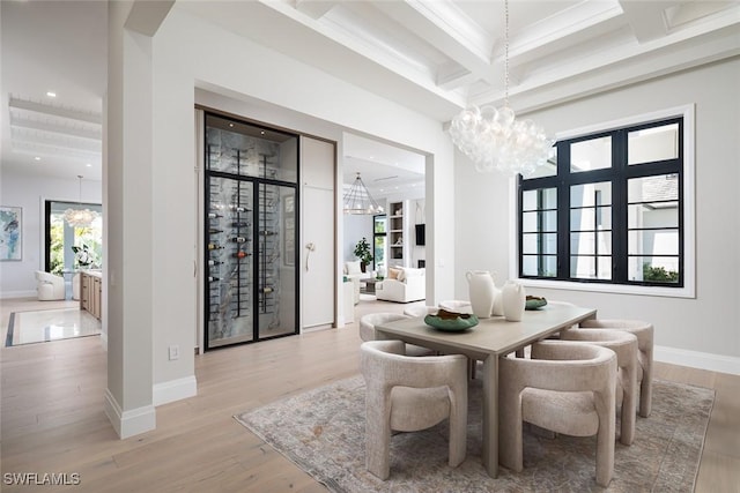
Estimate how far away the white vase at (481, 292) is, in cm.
281.1
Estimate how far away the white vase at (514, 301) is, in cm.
266.6
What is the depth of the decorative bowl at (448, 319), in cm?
239.1
